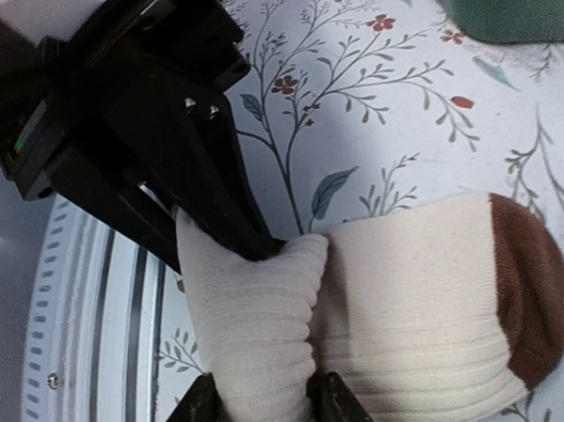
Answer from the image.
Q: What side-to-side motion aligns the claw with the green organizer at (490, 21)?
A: 115 mm right.
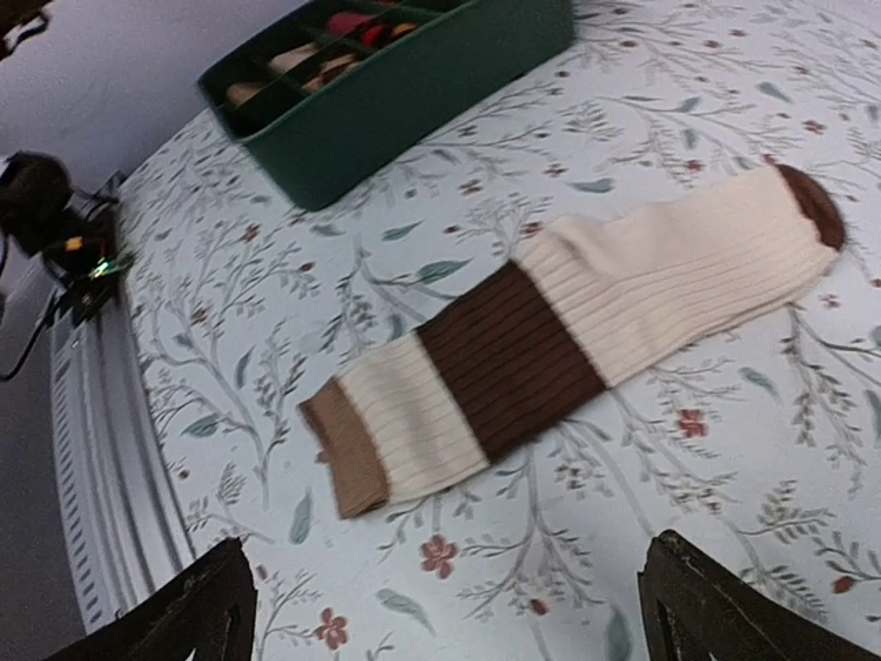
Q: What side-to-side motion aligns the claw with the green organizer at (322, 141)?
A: 78 mm left.
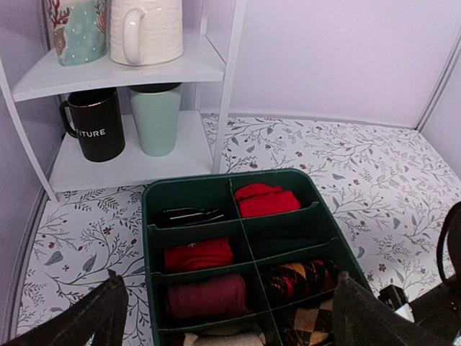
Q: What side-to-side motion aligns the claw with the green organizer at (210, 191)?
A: 25 mm left.
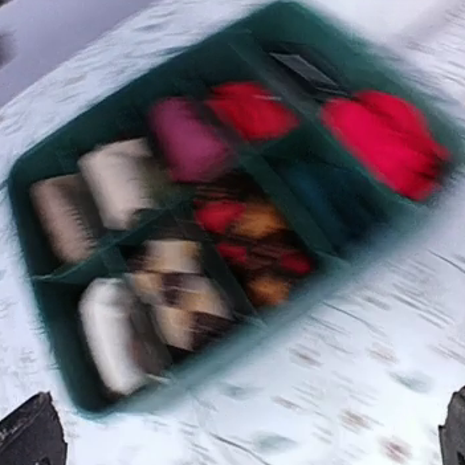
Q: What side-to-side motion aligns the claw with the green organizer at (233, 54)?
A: 13 mm left.
